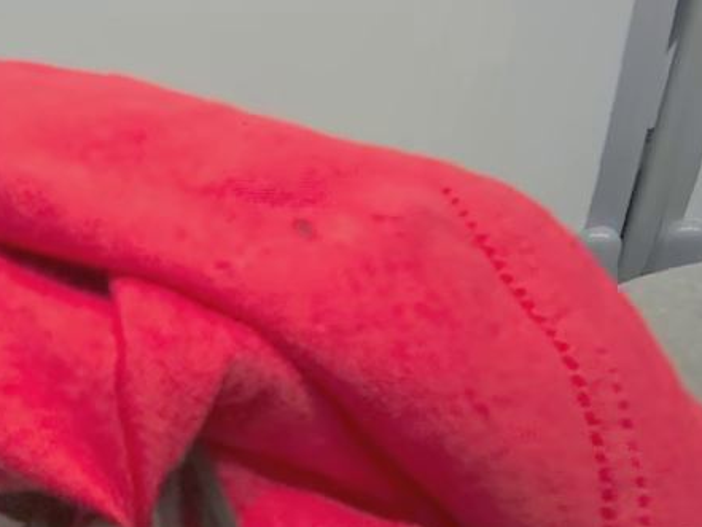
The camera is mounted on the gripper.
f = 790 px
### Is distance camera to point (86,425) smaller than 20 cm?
yep

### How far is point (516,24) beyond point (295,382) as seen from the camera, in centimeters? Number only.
55.5

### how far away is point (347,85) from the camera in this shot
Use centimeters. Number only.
65.0

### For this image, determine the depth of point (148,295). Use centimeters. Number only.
9.5

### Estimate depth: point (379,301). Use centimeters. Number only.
10.5

